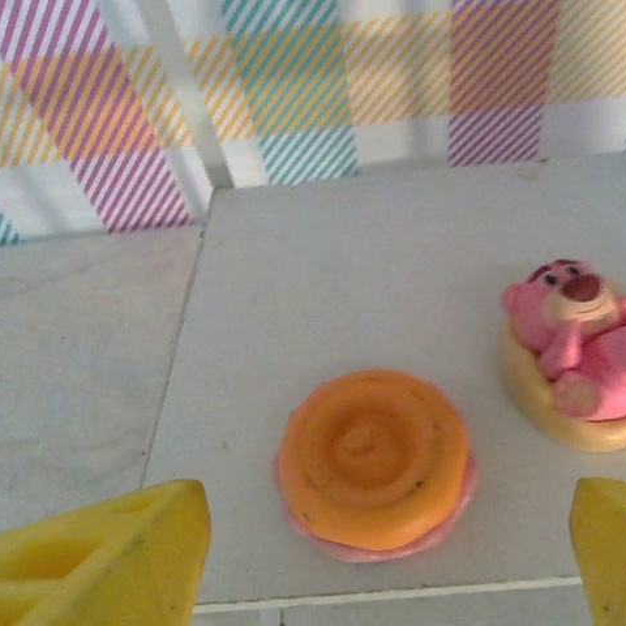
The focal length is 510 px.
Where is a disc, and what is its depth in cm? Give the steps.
Pixel: (373, 463)
Opposite edges: (278, 485), (469, 445)
Size in the image = √((469 − 278)² + (485 − 445)²) = 195 px
True size ≈ 5.8 cm
Depth = focal length × true size / size in the image = 510 × 5.8 / 195 = 15.2 cm
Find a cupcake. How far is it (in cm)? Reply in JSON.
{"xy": [588, 359], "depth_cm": 15.0}
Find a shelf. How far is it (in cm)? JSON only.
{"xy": [367, 248], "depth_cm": 23.1}
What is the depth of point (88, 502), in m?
0.33
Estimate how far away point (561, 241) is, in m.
0.23
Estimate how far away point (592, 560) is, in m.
0.09
